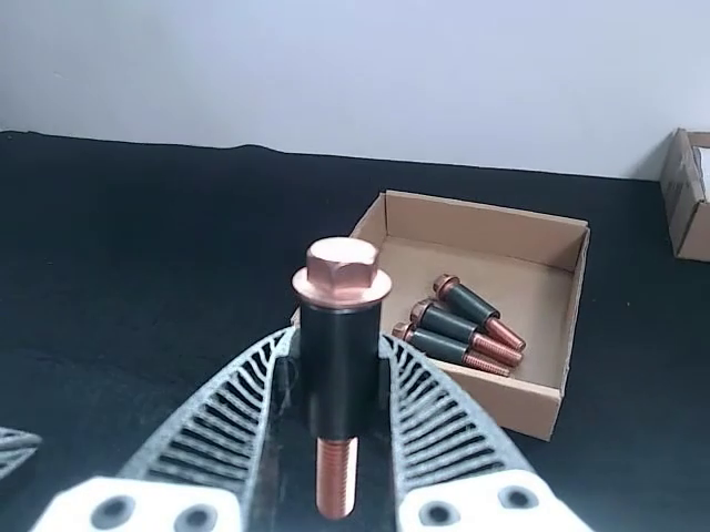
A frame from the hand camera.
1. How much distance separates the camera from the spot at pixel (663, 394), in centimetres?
30.2
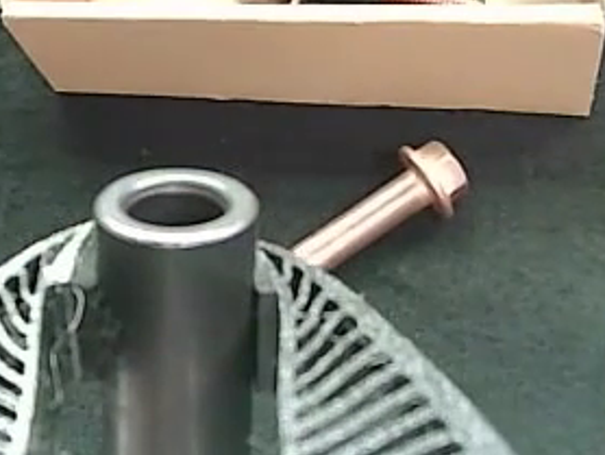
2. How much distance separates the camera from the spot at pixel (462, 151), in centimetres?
27.8
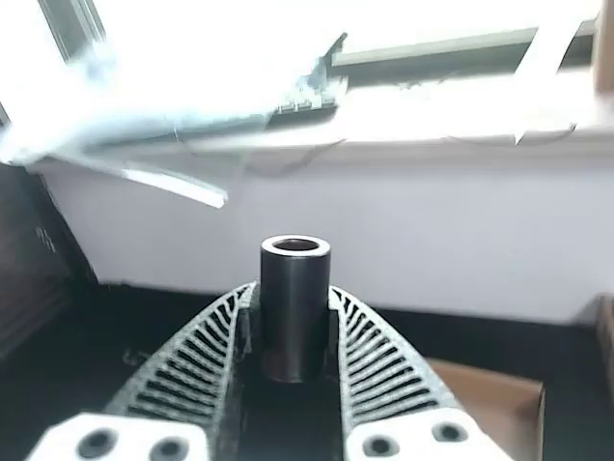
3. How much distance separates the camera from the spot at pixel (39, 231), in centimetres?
81.7
